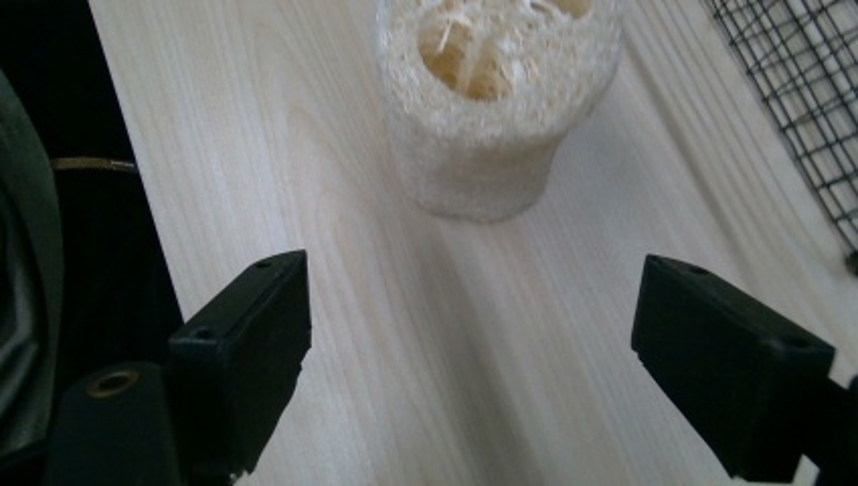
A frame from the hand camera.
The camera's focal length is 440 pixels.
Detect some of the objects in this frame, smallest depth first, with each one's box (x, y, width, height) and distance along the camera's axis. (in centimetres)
- beige loofah sponge: [376, 0, 247, 221], 11.0 cm
- black wire mesh: [704, 0, 154, 273], 17.6 cm

